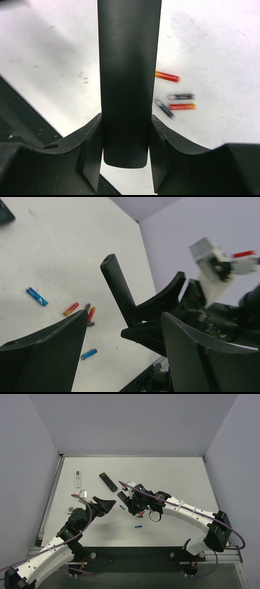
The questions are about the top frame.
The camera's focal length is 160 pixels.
Tell me the distance from the viewpoint to the slim matte-black remote control seen at column 128, row 73. Measure in mm. Just the number.
Answer:
110
What's the distance to point column 249, row 46 from the camera position? Measure in mm. Just the number.
Answer:
252
From point column 121, row 132, how far is the slim matte-black remote control seen at column 128, row 73? Measure in mm. Just the number.
Answer:
48
What's the distance from my viewpoint to point column 121, row 132? Measure in mm. Just the number.
Answer:
127
Measure the straight-line distance from point column 195, row 150 to point column 207, row 109. Measure in mm. Just the number.
Answer:
239
